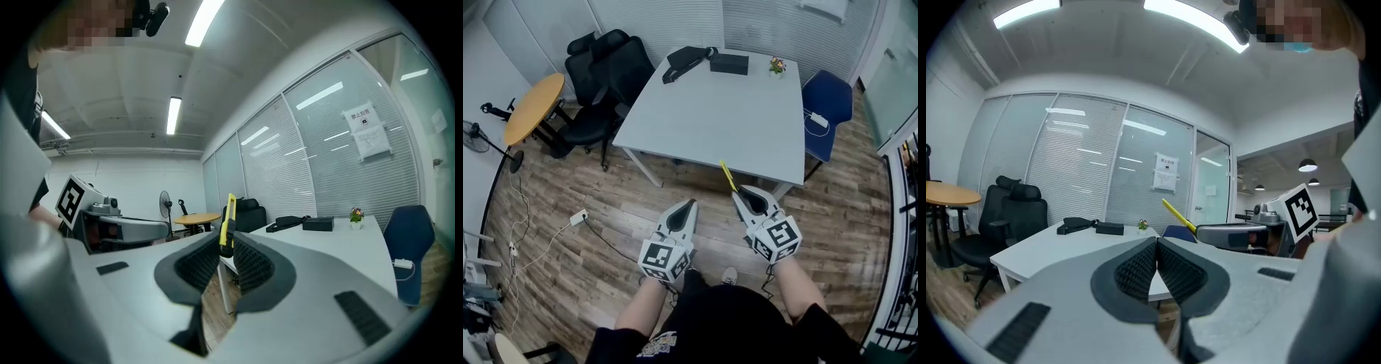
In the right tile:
Operator: I'd like the distance from the camera to the point at [1167, 87].
Robot: 1.59 m
Operator: Relative to the camera, is the point at [1196, 185] farther off than the point at [1212, 95]?
Robot: No
Operator: Which is farther out, the point at [1084, 118] or the point at [1228, 118]?
Robot: The point at [1228, 118]
Operator: distance the point at [1144, 179] and the point at [1140, 198]
Robot: 0.24 m
Operator: Any idea how far the point at [1084, 118] is from the point at [1212, 95]?
Robot: 2.39 m
Operator: need distance the point at [1167, 87] to the point at [1228, 118]
Robot: 1.38 m
